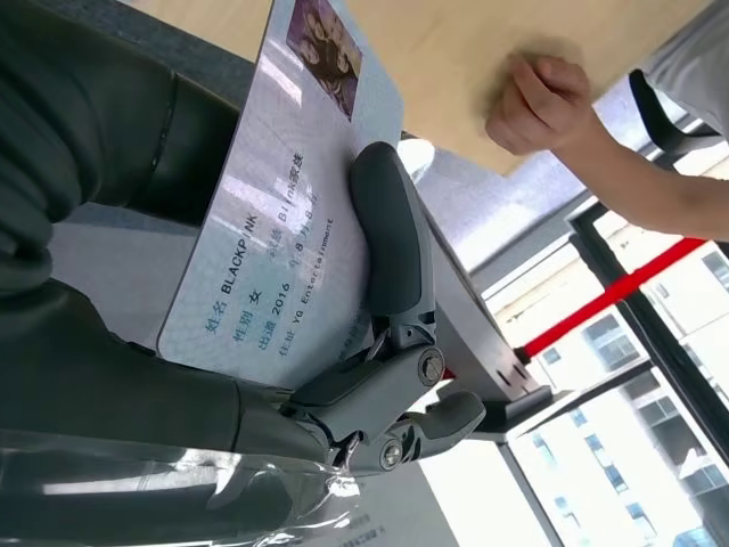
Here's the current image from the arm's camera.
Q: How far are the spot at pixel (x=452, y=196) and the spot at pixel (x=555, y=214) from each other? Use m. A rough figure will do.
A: 1.4
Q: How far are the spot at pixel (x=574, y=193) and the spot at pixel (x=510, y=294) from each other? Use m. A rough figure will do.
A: 1.1
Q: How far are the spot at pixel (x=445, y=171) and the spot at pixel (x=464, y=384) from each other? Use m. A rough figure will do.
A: 1.2
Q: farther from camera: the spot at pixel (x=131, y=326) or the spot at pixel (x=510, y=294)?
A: spot at pixel (x=510, y=294)
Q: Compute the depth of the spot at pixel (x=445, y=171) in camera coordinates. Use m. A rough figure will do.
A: 2.2
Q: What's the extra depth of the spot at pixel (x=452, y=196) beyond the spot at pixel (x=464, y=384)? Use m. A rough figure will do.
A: 1.2
